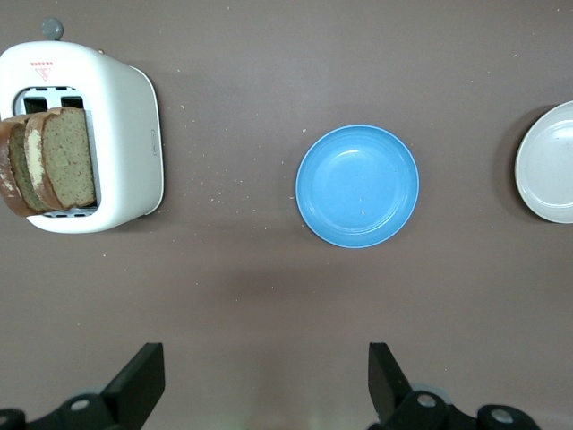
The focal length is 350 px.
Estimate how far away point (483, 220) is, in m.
0.593
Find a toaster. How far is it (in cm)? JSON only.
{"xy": [47, 75], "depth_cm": 38.5}
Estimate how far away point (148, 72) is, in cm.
53.7
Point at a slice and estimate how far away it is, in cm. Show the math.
Pixel: (56, 143)
Endpoints: (51, 109), (65, 209)
Span in the image = √((65 - 51)² + (209 - 109)²) = 101 px
Actual span ≈ 10.3 cm
Depth = focal length × actual span / span in the image = 350 × 10.3 / 101 = 35.7 cm
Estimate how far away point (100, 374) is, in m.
0.642
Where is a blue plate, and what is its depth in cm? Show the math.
Pixel: (356, 178)
Endpoints: (313, 230), (401, 142)
Span in the image = √((401 - 313)² + (230 - 142)²) = 124 px
Actual span ≈ 19.8 cm
Depth = focal length × actual span / span in the image = 350 × 19.8 / 124 = 55.9 cm
